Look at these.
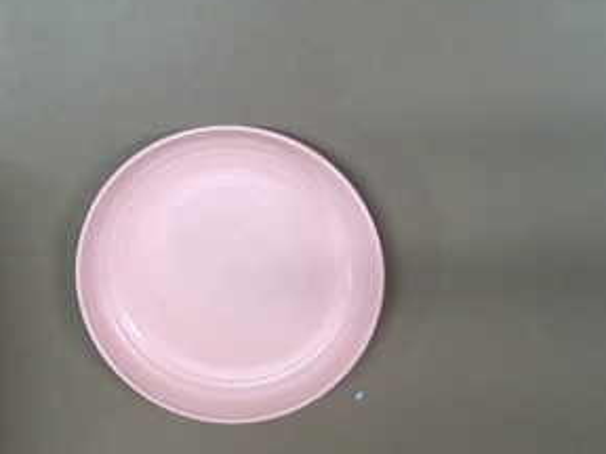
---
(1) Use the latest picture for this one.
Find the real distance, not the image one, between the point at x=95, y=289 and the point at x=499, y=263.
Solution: Approx. 10.5 inches.
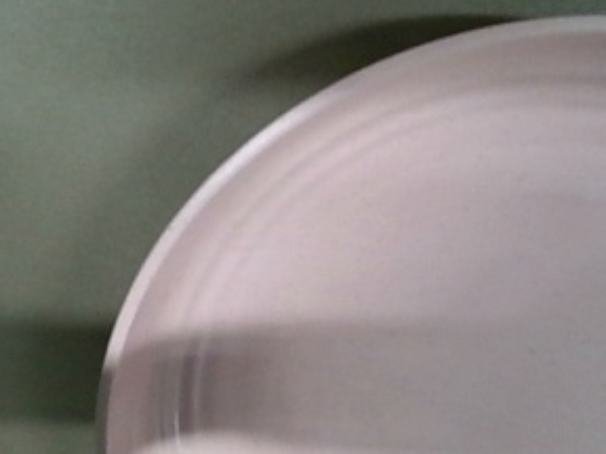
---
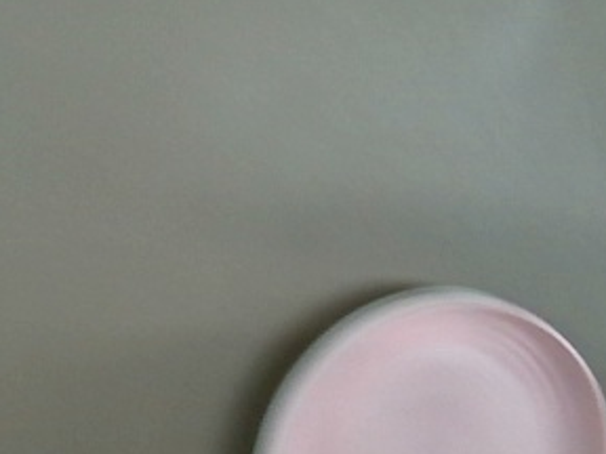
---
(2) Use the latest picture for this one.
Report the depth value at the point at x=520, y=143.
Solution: Approx. 18.1 inches.
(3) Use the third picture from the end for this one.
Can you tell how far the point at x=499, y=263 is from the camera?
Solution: Approx. 21.6 inches.
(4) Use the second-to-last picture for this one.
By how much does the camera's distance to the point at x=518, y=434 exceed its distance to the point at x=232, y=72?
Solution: Approx. 1.2 inches.
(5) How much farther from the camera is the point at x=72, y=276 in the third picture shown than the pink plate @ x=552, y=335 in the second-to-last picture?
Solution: 7.5 inches.
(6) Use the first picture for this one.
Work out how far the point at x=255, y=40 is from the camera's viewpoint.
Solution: Approx. 20.3 inches.
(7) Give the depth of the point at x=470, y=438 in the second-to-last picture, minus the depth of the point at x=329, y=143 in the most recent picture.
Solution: -8.4 inches.
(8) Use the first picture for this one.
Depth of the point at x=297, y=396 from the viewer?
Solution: Approx. 21.8 inches.
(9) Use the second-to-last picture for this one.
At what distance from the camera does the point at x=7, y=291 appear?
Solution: Approx. 7.6 inches.
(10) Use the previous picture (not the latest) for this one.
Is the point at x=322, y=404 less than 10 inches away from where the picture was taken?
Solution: Yep.
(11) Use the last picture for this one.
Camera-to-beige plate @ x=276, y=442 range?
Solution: Approx. 16.2 inches.
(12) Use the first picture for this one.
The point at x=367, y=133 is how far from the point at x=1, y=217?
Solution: Approx. 9.8 inches.
